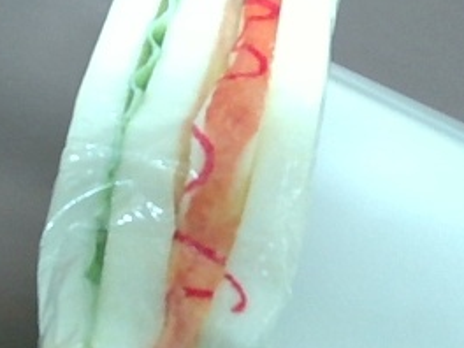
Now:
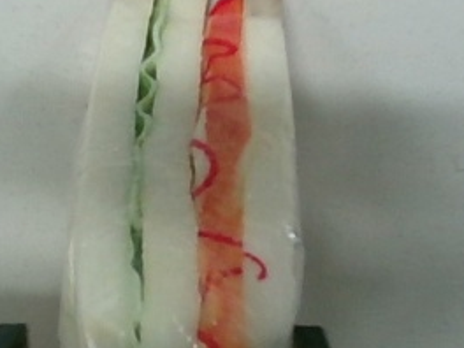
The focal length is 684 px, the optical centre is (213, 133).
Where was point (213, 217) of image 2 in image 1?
moved
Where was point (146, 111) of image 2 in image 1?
moved
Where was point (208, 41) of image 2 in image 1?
moved
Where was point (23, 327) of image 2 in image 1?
on the gripper
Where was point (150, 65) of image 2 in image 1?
moved
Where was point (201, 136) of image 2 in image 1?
moved
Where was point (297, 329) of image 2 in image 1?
on the gripper
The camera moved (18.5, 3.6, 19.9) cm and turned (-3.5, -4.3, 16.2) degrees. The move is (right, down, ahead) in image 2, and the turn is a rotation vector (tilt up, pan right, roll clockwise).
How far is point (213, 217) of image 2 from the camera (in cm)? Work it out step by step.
In image 1: it moved, so can't triangulate
Depth: about 14.8 cm
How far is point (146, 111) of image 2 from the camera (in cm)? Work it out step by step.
In image 1: it moved, so can't triangulate
Depth: about 16.4 cm
